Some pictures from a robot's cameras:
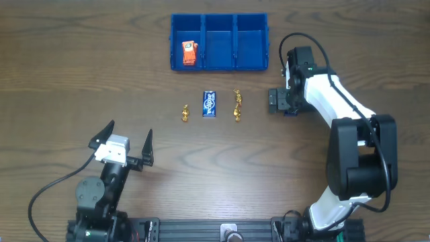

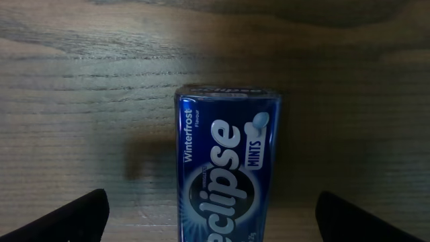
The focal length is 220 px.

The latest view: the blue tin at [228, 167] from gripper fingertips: 2.0 cm
